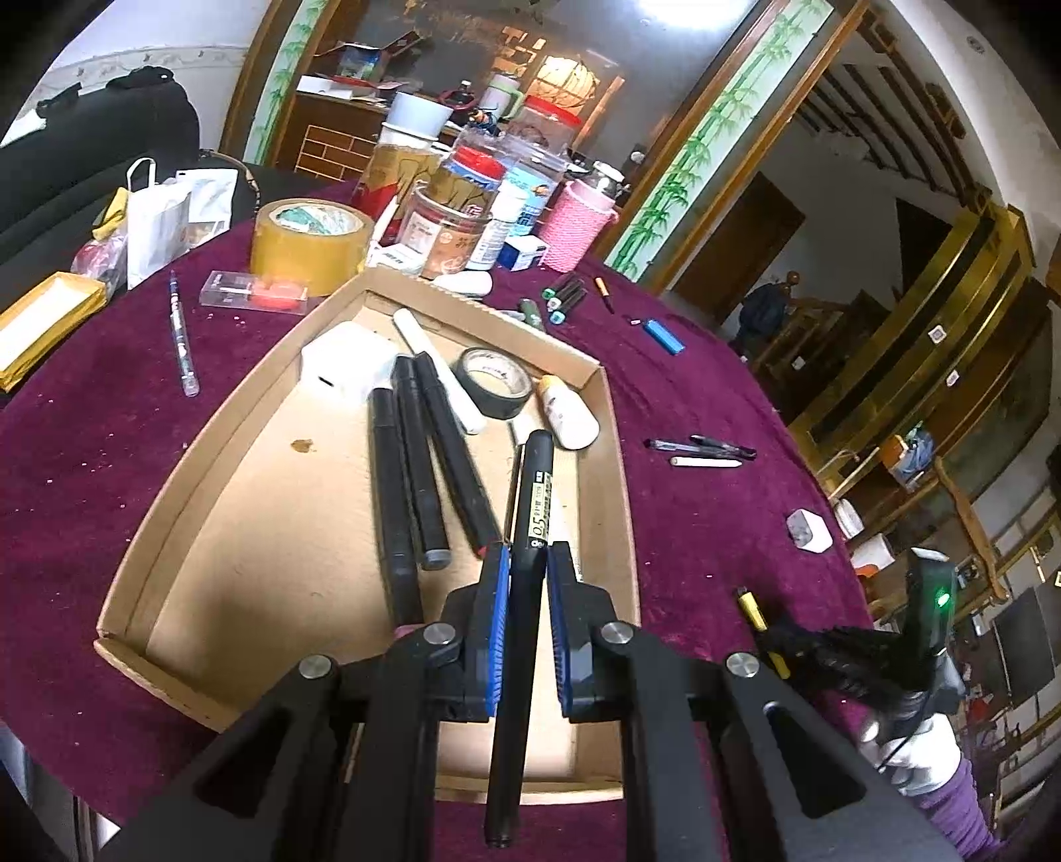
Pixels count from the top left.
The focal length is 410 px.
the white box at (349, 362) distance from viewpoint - 21.7 centimetres.
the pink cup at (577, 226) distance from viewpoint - 52.8 centimetres.
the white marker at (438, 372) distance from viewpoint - 26.6 centimetres.
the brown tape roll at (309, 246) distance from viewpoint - 24.9 centimetres.
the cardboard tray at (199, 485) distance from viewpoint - 13.3 centimetres.
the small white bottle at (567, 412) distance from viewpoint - 28.4 centimetres.
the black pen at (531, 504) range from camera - 13.4 centimetres.
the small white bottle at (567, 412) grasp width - 3.2 centimetres.
